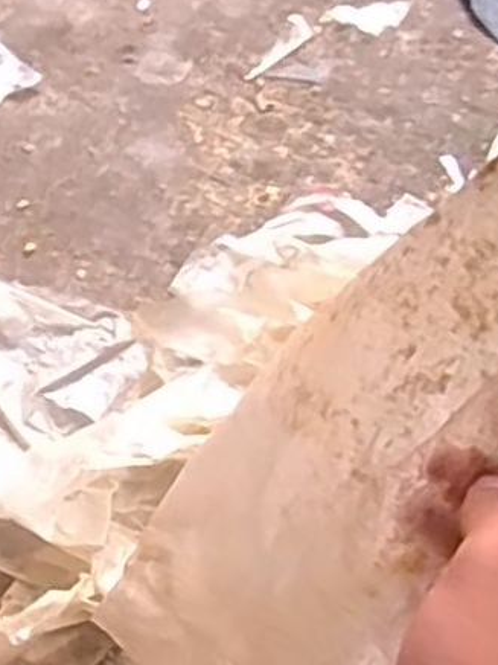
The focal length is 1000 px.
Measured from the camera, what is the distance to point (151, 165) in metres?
1.047

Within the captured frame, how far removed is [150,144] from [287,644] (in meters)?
0.817

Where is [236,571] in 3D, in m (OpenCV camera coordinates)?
(-0.004, 0.092, 0.380)

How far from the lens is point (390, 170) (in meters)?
1.108

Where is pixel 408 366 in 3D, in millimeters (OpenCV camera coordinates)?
(51, 12, 332)

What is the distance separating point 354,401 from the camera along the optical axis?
1.106ft

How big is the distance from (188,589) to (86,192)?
677mm

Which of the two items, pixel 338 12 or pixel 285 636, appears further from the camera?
pixel 338 12

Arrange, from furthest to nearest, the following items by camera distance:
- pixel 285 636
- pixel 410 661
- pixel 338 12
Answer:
pixel 338 12
pixel 285 636
pixel 410 661

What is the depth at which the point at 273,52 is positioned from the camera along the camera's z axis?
1.202 metres

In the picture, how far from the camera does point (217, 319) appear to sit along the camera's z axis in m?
0.856

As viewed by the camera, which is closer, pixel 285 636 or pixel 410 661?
pixel 410 661

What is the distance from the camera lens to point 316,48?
122.4cm

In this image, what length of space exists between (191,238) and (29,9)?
398 millimetres

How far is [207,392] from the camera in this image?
81.8cm

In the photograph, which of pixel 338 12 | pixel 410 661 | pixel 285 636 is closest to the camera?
pixel 410 661

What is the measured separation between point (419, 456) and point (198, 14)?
1.000 meters

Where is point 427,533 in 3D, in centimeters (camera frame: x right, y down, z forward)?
(5.5, 6.2, 30.9)

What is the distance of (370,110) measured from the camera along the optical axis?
1.167 meters

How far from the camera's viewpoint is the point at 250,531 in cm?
38.1

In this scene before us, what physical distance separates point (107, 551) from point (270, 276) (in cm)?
27.3

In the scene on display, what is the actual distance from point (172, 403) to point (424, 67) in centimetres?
60.3
